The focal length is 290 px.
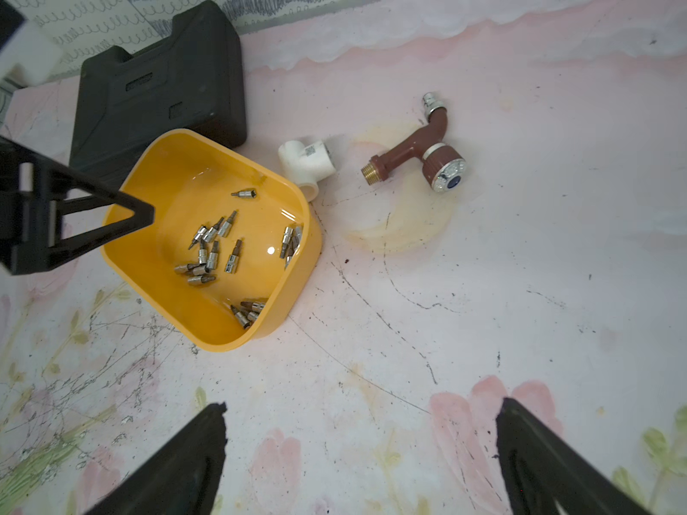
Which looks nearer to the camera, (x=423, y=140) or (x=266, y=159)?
(x=423, y=140)

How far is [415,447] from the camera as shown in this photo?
0.254 metres

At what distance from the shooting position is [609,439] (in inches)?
8.45

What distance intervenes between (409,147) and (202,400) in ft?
1.111

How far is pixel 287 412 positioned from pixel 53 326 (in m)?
0.371

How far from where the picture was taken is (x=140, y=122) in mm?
366

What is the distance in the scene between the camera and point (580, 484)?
0.060m

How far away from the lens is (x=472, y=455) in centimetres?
24.0

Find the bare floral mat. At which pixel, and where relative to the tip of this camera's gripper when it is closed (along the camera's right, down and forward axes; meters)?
[575, 312], offset (0.194, -0.004, 0.143)

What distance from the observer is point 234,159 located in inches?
12.19

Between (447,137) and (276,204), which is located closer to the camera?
(447,137)

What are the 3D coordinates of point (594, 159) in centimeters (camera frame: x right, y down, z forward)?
(23.9, -8.8, 26.0)

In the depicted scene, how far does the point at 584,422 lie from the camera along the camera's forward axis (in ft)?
0.727

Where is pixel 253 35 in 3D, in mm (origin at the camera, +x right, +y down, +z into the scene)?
(-135, -314, 438)

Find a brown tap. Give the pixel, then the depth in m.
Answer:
(427, 151), 0.279 m

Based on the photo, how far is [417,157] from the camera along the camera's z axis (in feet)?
0.985

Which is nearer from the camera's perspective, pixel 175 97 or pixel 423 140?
pixel 423 140

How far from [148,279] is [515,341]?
14.82 inches

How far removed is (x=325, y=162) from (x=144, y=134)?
0.230 metres
